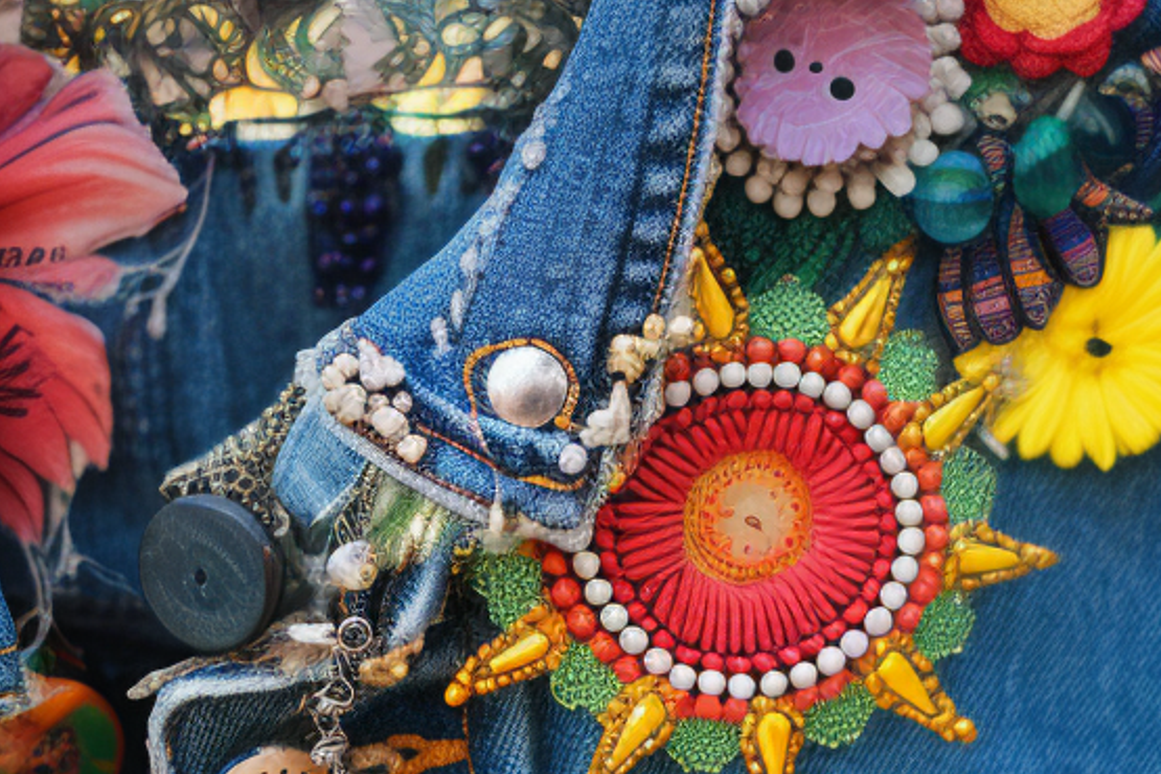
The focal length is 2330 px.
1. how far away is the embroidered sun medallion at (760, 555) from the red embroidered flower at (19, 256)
13.1 centimeters
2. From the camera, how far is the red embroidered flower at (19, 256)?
38.6 centimeters
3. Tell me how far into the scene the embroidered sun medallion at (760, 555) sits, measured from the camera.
36.5 centimeters
